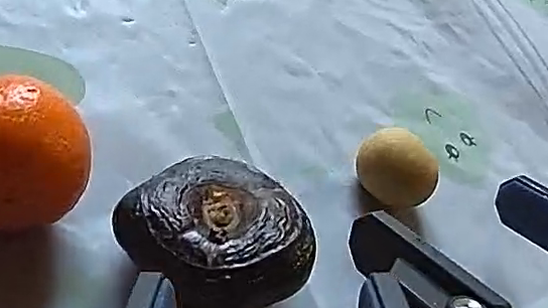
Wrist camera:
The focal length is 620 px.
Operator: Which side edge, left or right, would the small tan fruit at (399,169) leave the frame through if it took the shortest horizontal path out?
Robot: right
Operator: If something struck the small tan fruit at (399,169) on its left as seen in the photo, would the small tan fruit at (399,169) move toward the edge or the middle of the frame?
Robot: the edge
